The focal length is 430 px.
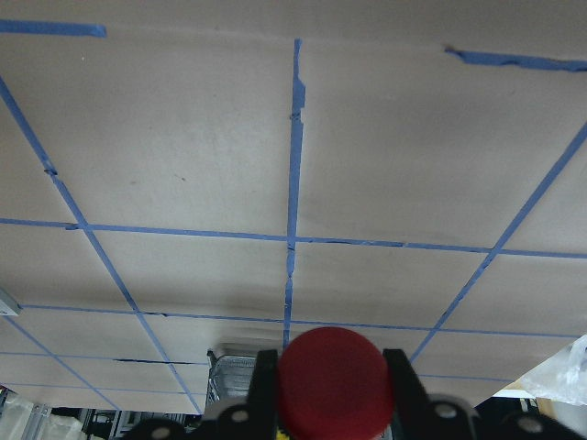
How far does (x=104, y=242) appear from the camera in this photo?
51.8 centimetres

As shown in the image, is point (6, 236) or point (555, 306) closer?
point (6, 236)

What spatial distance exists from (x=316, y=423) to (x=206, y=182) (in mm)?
330

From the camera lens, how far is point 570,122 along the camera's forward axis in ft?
1.12

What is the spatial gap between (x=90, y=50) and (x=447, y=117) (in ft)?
0.91

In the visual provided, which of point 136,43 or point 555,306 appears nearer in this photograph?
point 136,43

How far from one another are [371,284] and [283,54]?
0.35 m

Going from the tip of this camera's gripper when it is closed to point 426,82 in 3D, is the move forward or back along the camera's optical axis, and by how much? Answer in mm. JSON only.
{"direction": "forward", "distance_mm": 160}

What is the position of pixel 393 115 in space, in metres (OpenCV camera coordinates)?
(0.079, -0.086, 0.347)

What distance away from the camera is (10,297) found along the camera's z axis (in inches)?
25.63

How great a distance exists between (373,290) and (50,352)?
2.234 feet

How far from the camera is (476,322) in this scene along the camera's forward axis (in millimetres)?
654

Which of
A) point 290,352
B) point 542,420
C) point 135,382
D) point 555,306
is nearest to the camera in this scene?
point 542,420

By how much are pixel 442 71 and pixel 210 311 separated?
0.49 m

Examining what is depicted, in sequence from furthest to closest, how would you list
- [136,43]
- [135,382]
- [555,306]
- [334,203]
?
[135,382]
[555,306]
[334,203]
[136,43]

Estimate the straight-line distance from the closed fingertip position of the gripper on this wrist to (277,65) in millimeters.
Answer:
233

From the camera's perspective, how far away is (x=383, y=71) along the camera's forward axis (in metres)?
0.31

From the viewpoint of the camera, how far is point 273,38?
11.68 inches

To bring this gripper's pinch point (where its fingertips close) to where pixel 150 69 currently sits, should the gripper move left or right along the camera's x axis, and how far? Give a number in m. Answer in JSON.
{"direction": "left", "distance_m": 0.122}

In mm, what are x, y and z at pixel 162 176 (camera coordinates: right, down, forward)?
(-131, -45, 418)

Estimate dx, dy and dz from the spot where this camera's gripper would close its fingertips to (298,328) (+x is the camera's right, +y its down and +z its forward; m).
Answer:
(-0.008, 0.120, 0.546)

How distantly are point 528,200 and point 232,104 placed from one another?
30.2 cm

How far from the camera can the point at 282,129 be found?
36.2cm

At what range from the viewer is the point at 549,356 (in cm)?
75.7

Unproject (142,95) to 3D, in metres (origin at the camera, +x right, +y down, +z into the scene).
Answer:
(-0.123, -0.101, 0.340)

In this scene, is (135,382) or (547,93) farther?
(135,382)

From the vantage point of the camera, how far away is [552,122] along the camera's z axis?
1.128 ft
